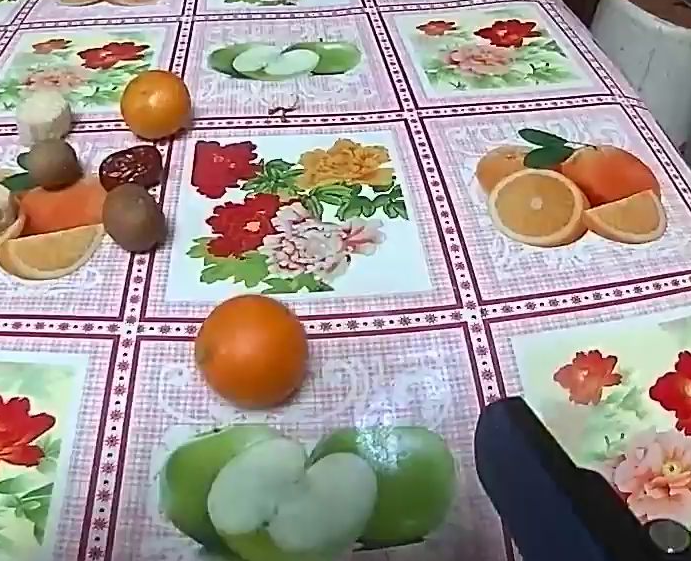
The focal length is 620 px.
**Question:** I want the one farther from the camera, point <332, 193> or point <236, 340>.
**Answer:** Point <332, 193>.

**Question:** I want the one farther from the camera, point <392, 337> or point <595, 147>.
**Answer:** Point <595, 147>.

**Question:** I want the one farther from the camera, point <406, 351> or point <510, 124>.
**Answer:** Point <510, 124>.

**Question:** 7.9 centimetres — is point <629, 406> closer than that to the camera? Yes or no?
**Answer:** No

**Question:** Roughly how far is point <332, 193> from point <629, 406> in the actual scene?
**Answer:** My estimate is 14.6 centimetres.

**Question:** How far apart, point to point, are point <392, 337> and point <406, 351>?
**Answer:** It's about 0.7 centimetres.

